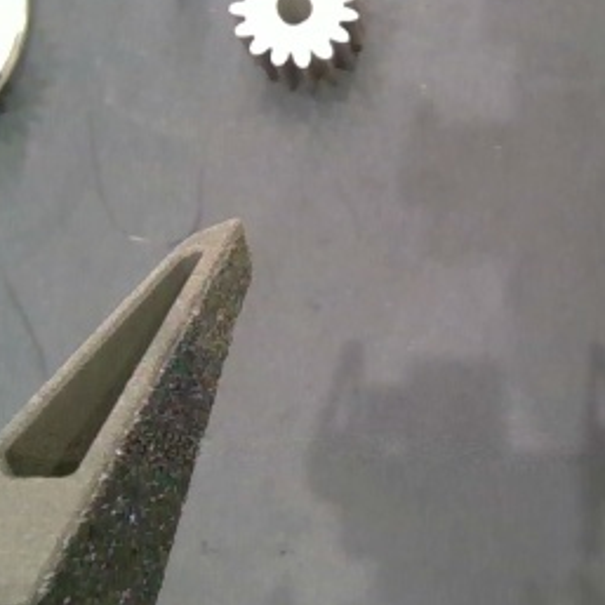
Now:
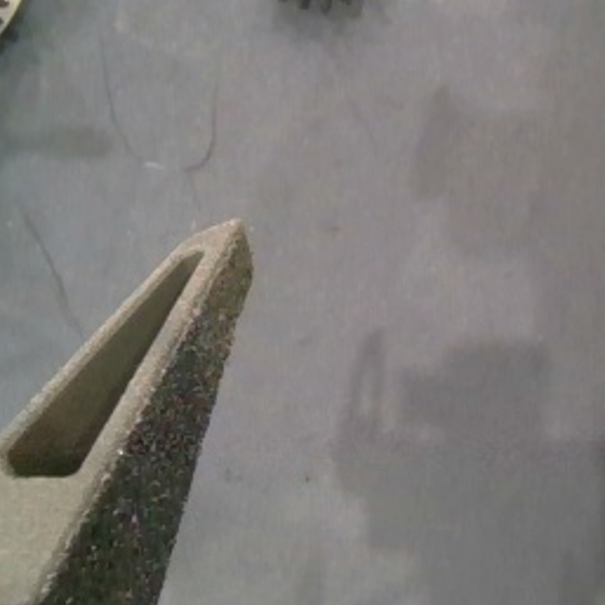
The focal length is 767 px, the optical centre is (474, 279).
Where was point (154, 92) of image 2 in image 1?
[141, 167]
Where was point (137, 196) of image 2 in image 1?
[121, 269]
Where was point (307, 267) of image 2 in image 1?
[288, 343]
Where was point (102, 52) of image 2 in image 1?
[90, 126]
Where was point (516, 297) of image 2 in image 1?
[491, 377]
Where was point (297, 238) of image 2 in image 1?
[279, 315]
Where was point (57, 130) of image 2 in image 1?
[42, 202]
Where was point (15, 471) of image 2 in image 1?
on the gripper
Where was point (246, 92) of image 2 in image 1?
[232, 170]
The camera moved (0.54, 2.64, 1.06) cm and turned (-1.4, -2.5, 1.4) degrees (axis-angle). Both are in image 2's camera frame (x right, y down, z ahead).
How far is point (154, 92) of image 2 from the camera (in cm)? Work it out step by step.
Same point in image 1: (141, 167)
Lens distortion: small
Corrected for the turn = (141, 167) rotated by (1.4, 2.5, -1.4) degrees = (176, 158)
Parallax in y = 158 - 92 = 66 px
Pixels from centre = 158 - 279 = -121 px
Depth = (focal length * move down - pixels from centre * move ahead) / parallax = (767 * 2.64 - (-121) * 1.06) / 66 = (2024.88 - (-128.26)) / 66 = 2153.14 / 66 = 32.6 cm
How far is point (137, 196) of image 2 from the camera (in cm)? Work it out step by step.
Same point in image 1: (121, 269)
Lens distortion: small
Corrected for the turn = (121, 269) rotated by (1.4, 2.5, -1.4) degrees = (160, 259)
Parallax in y = 259 - 196 = 63 px
Pixels from centre = 259 - 279 = -20 px
Depth = (focal length * move down - pixels from centre * move ahead) / parallax = (767 * 2.64 - (-20) * 1.06) / 63 = (2024.88 - (-21.2)) / 63 = 2046.08 / 63 = 32.5 cm
